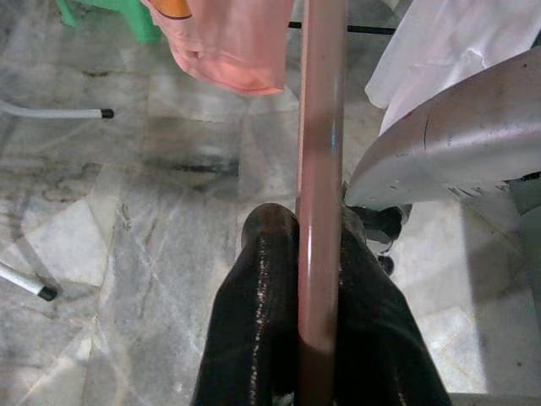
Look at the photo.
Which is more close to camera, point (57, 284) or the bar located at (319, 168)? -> the bar located at (319, 168)
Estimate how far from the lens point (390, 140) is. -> 342 mm
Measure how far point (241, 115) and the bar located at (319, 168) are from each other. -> 888 mm
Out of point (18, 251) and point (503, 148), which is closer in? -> point (503, 148)
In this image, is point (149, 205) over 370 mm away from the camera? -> yes
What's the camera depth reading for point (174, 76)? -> 967 mm
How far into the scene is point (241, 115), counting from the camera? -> 917 mm
